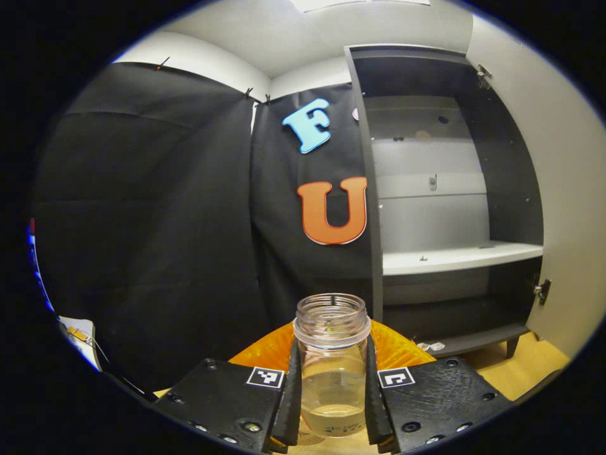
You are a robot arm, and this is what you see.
Input: Judging from the image, how far is the bottle located at (331, 360) from pixel (256, 139)?
Output: The bottle located at (331, 360) and pixel (256, 139) sit about 113.7 centimeters from each other.
Input: In this image, which is closer: pixel (216, 241) or the bottle located at (331, 360)?
Output: Of the bottle located at (331, 360) and pixel (216, 241), the one nearer the lens is the bottle located at (331, 360).
Input: Measure pixel (234, 181) to pixel (227, 329), straight line.
Output: The distance from pixel (234, 181) to pixel (227, 329) is 78.1 centimeters.
Input: Is pixel (256, 139) at a shallower depth than pixel (205, 133)? Return a boolean.
Output: False
Input: If I drew a straight line from pixel (320, 335) to pixel (216, 241), how long would it be?
Output: Pixel (320, 335) and pixel (216, 241) are 82.8 centimeters apart.
Input: i need the depth for pixel (227, 329)
Output: Relative to the camera, pixel (227, 329) sits at a depth of 78.7 centimeters.
